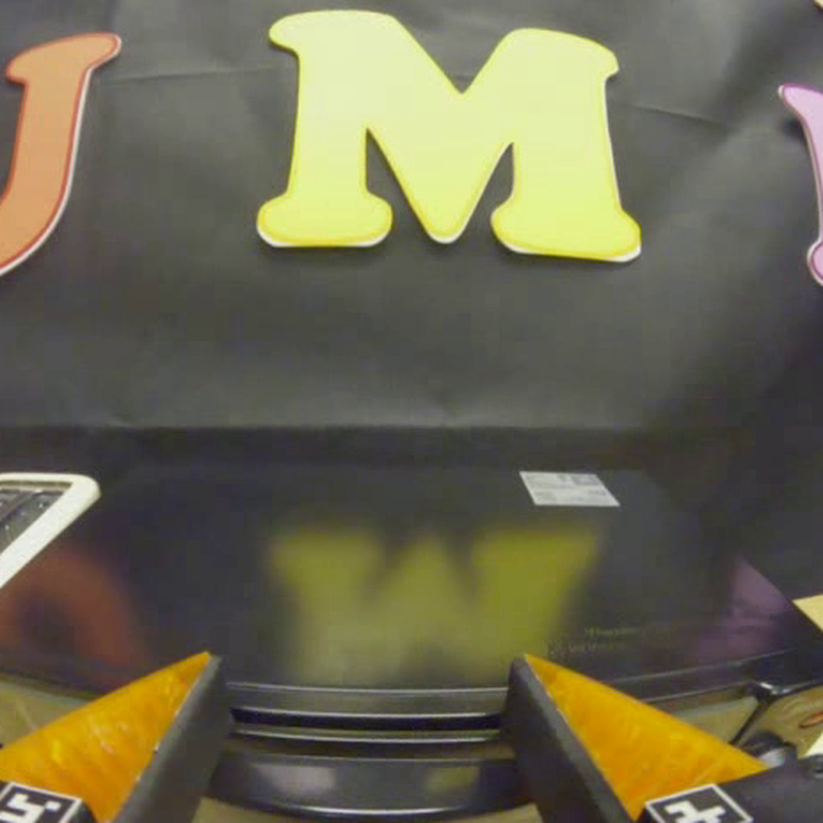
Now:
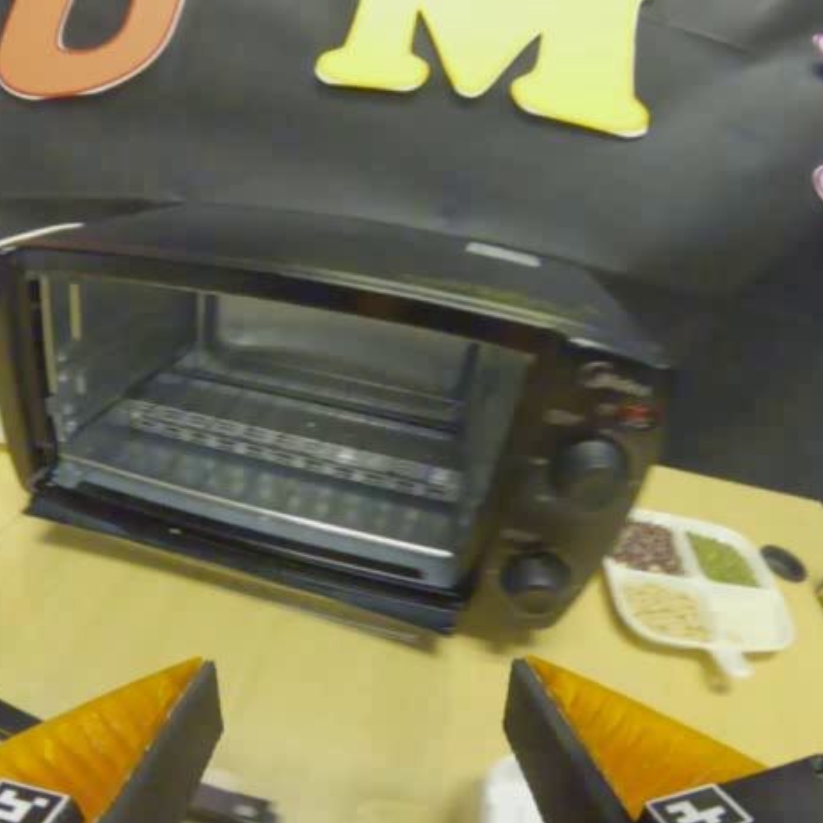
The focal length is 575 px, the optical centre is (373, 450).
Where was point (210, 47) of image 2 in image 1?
[121, 202]
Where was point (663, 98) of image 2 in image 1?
[650, 204]
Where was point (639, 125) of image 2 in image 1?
[632, 244]
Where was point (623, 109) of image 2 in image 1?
[613, 228]
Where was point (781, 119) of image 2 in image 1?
[767, 201]
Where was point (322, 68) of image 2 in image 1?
[266, 225]
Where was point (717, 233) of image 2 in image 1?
[726, 354]
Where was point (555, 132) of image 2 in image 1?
[543, 270]
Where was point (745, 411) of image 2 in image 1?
[773, 524]
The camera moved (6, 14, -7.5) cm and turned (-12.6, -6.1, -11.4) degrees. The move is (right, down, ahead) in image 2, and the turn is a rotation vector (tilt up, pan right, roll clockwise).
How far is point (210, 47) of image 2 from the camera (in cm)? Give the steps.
Match in image 1: (121, 202)
Lens distortion: too large to triangulate
Depth by eye ~ 47.2 cm
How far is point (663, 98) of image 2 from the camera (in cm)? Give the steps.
Match in image 1: (650, 204)
Lens distortion: too large to triangulate
Depth by eye ~ 44.9 cm
